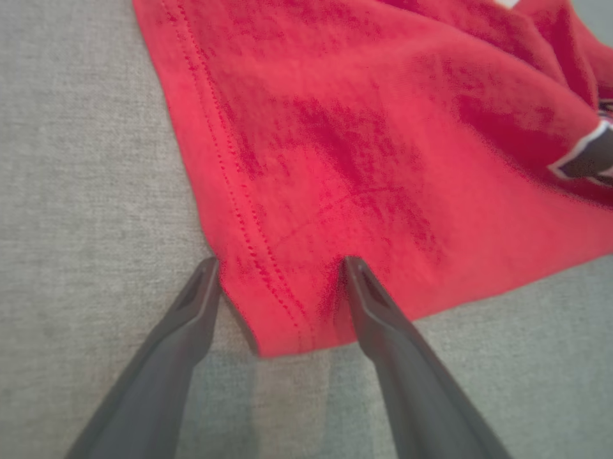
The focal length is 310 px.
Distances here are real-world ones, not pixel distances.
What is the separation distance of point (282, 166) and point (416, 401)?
0.081 metres

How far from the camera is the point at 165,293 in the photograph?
0.091 m

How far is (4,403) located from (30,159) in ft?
0.230

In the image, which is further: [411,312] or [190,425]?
[411,312]

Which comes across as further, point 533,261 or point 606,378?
point 606,378

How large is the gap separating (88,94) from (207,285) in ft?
0.265

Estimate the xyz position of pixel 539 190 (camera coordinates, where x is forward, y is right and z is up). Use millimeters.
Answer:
(134, 96, 16)

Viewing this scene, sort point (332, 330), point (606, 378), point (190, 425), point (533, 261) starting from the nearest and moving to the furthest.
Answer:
point (190, 425) → point (332, 330) → point (533, 261) → point (606, 378)

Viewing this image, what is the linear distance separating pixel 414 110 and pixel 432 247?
0.157 feet

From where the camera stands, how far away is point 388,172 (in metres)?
0.111

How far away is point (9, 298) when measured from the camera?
7.7 cm

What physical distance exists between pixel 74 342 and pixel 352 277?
81 mm

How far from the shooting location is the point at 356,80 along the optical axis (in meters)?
0.109

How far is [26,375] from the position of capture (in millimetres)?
73

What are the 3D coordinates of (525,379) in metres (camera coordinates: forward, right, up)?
(0.130, 0.092, -0.063)

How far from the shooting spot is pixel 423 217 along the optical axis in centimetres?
11.1

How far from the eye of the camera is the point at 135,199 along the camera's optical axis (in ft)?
0.319

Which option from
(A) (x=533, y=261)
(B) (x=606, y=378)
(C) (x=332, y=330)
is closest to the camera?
(C) (x=332, y=330)

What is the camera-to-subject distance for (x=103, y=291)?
8.6 centimetres

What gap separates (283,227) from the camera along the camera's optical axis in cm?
10.6

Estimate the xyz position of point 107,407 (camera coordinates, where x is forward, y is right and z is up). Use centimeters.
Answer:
(5.3, -3.7, -3.3)

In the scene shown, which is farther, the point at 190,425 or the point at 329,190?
the point at 329,190

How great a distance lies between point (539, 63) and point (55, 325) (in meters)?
0.186
